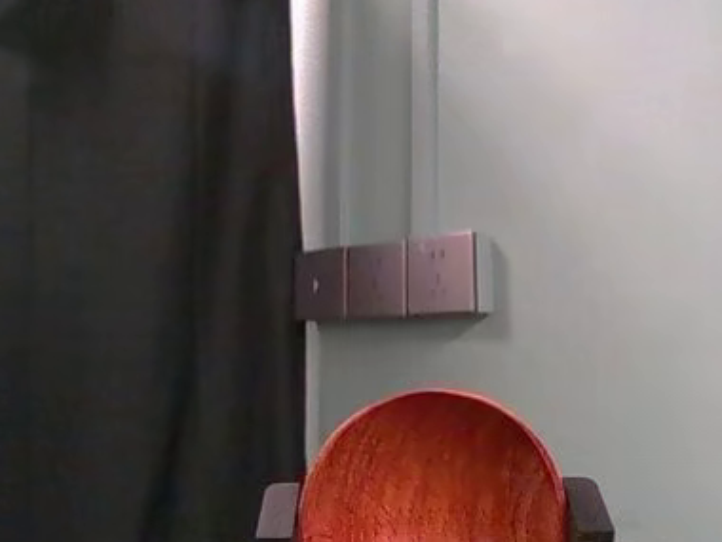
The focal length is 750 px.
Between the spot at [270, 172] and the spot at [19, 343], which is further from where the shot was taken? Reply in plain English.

The spot at [270, 172] is farther.

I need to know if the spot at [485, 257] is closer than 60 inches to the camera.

yep

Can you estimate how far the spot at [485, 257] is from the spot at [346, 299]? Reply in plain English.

Close to 7.2 inches.

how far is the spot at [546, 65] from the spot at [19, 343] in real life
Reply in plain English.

roughly 25.2 inches

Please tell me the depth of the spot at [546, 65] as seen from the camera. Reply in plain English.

31.2 inches.

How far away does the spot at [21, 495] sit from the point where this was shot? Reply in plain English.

Roughly 31.9 inches.

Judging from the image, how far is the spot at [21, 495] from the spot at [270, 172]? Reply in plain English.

Close to 18.4 inches.

